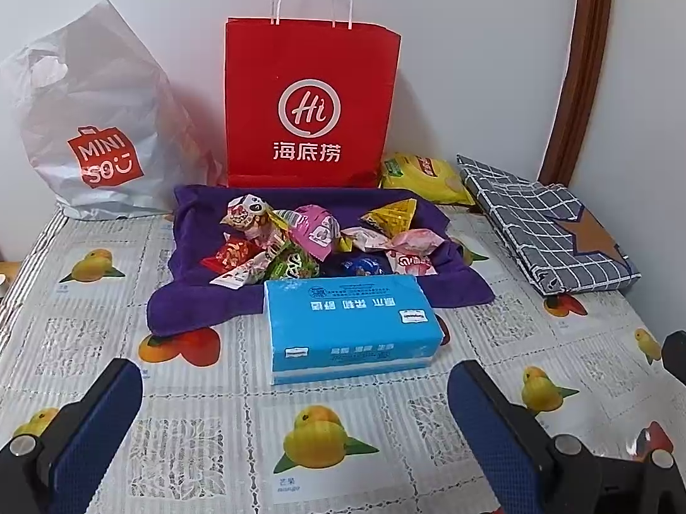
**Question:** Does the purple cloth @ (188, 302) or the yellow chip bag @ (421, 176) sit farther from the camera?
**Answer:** My answer is the yellow chip bag.

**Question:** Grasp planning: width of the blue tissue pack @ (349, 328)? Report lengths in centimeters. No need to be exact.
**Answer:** 9 cm wide.

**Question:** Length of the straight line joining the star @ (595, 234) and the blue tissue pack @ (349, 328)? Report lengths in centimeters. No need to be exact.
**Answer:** Close to 55 cm.

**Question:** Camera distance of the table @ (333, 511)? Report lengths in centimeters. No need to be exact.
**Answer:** Its depth is about 25 cm.

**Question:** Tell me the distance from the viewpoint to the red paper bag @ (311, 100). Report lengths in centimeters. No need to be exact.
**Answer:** About 49 cm.

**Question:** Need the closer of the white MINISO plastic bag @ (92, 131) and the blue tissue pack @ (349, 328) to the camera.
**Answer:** It looks like the blue tissue pack is nearer.

